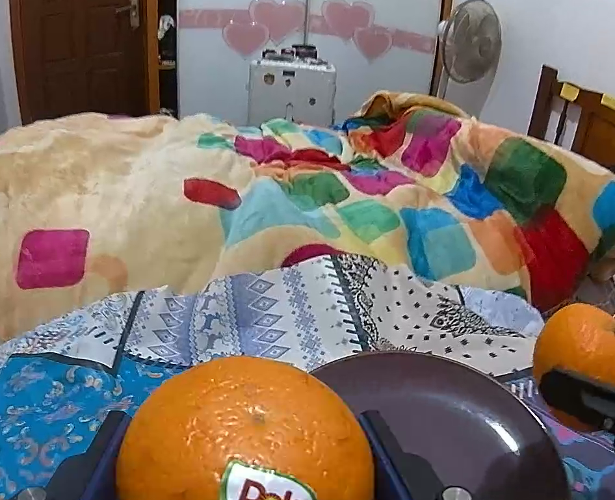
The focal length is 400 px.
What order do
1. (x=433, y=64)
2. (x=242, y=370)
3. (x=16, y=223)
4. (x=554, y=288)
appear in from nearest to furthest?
(x=242, y=370) < (x=16, y=223) < (x=554, y=288) < (x=433, y=64)

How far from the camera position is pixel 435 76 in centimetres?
196.8

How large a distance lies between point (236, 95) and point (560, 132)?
1483 mm

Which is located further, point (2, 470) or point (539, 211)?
point (539, 211)

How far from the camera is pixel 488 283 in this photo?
524mm

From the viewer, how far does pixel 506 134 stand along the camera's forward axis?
710mm

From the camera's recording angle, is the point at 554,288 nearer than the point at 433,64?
Yes

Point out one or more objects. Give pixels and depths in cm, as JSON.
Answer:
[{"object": "brown plate", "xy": [472, 415], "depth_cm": 23.4}, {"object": "stickered orange", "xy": [244, 480], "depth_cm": 6.9}]

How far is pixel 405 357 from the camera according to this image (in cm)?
26.5

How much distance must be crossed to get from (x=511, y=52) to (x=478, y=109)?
38.5cm

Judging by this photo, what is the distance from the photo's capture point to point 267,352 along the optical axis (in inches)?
14.30

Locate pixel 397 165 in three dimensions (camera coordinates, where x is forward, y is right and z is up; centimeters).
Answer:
(92.3, 21.6, 20.3)

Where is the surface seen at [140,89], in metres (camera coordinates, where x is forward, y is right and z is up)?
(2.171, -0.969, 1.026)

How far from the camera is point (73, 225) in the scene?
0.434 meters

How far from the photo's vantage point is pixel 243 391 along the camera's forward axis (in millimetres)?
88

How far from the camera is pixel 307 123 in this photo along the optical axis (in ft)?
5.402

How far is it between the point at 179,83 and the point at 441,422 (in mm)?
1913

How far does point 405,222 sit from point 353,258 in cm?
16.9
